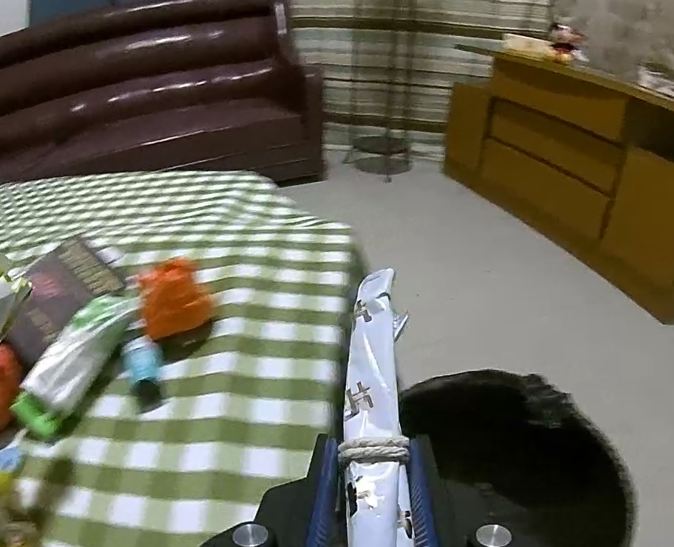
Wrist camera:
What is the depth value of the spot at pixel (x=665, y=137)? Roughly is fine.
1.2 m
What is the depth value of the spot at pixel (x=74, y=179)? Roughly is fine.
0.6 m
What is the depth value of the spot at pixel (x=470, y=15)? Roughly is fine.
2.0 m
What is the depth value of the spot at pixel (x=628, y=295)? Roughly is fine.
1.3 m
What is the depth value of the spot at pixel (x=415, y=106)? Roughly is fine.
2.3 m
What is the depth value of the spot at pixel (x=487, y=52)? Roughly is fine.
1.7 m
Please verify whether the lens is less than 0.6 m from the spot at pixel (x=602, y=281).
no
